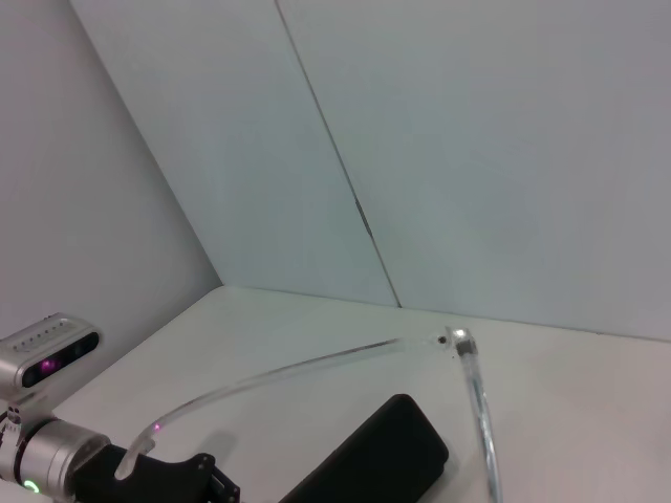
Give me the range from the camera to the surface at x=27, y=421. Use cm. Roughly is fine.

~47 centimeters

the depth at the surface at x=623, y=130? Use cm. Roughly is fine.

~49 centimeters

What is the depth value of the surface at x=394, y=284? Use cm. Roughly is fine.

~78 centimeters

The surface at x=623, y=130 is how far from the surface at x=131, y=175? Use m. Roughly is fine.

~0.73 meters

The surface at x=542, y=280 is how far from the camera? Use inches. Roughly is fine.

~25 inches

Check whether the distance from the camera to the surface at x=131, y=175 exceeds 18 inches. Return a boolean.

true

